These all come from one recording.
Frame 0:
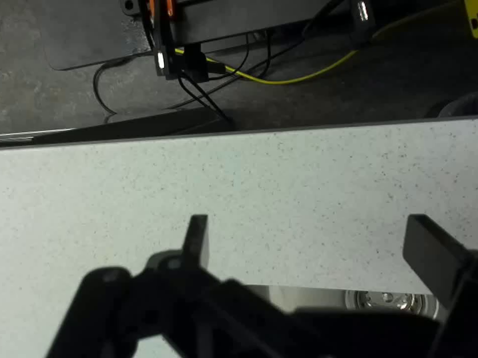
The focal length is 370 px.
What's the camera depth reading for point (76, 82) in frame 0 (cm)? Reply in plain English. 133.7 centimetres from the camera.
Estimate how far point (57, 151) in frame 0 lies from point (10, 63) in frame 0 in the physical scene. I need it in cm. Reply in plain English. roughly 128.2 centimetres
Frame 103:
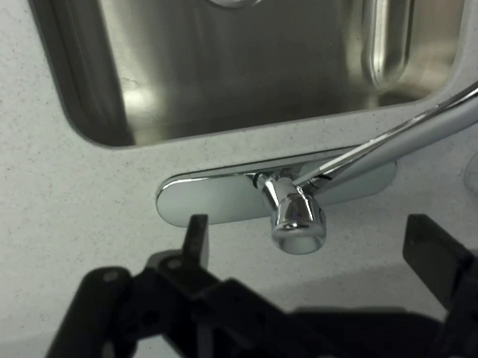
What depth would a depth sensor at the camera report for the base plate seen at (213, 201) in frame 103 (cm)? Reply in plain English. Around 37.0 centimetres.
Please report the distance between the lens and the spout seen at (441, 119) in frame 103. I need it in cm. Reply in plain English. 24.2 centimetres from the camera.
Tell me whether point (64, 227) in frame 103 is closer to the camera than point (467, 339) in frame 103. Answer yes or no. No.
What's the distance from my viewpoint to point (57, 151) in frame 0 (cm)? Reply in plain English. Somewhere near 38.3 centimetres.
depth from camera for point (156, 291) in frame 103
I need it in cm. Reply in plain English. 11.1 centimetres, roughly.
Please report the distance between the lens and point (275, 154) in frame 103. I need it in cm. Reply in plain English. About 37.2 centimetres from the camera.
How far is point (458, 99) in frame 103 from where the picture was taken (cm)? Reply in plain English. Roughly 23.4 centimetres from the viewpoint.
